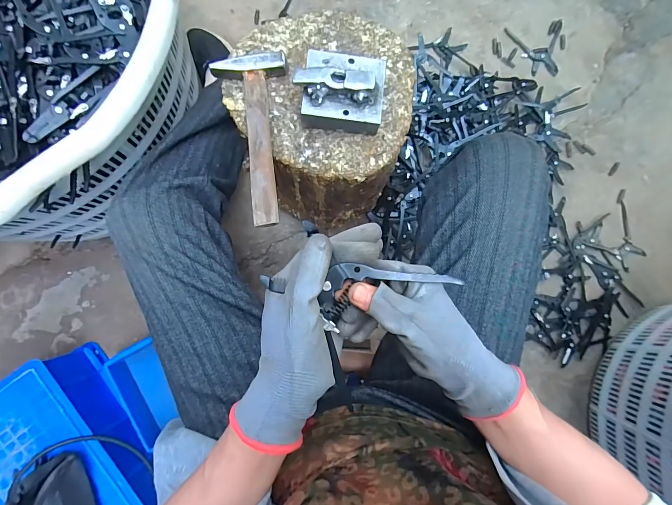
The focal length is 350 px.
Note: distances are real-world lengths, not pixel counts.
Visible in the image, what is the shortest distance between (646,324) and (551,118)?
18.19 inches

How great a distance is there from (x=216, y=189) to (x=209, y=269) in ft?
0.45

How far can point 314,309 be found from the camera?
238mm

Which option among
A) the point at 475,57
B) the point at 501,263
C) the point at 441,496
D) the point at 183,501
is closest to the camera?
the point at 441,496

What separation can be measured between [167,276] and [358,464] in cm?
28.8

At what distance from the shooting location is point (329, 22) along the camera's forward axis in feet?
1.50

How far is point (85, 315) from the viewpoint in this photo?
2.401ft

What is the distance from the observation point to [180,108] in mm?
584

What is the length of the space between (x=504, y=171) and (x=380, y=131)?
0.519ft

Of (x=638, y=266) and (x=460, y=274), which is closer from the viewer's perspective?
(x=460, y=274)

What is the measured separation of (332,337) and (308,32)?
15.70 inches

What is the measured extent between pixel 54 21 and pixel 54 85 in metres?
0.09

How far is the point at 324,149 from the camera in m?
0.43

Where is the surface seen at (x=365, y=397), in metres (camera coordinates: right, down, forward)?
(0.032, 0.160, 0.385)

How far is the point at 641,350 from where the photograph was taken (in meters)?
0.64

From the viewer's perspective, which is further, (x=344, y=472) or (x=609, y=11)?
(x=609, y=11)

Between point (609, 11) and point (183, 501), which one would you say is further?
point (609, 11)

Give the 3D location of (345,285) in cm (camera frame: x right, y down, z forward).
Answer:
(0.7, 2.5, 26.6)

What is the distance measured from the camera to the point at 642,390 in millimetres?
589

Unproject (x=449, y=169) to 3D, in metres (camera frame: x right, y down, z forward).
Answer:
(0.127, -0.093, 0.390)

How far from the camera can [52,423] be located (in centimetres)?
56.9

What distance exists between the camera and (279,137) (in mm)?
429

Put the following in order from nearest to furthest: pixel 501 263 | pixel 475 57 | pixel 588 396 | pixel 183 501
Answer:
pixel 183 501 → pixel 501 263 → pixel 588 396 → pixel 475 57
